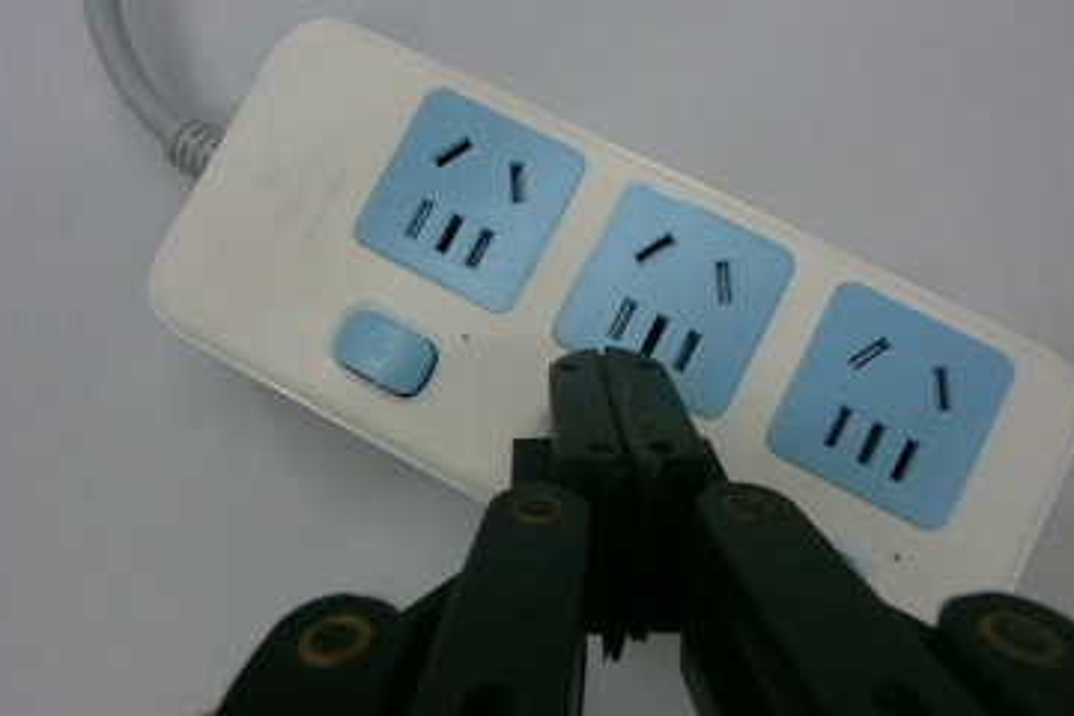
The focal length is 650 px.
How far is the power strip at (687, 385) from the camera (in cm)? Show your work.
True size ≈ 16.4 cm
Edges: (213, 166), (1031, 545)
Size in pixels = √((1031 - 213)² + (545 - 166)²) = 902 px
Distance = focal length · true size / size in pixels = 650 · 16.4 / 902 = 11.8 cm
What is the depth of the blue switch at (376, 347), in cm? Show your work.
True size ≈ 1.8 cm
Edges: (340, 330), (429, 374)
Size in pixels = √((429 - 340)² + (374 - 330)²) = 99 px
Distance = focal length · true size / size in pixels = 650 · 1.8 / 99 = 11.8 cm
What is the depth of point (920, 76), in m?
0.152
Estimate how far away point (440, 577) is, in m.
0.143
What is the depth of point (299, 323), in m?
0.120
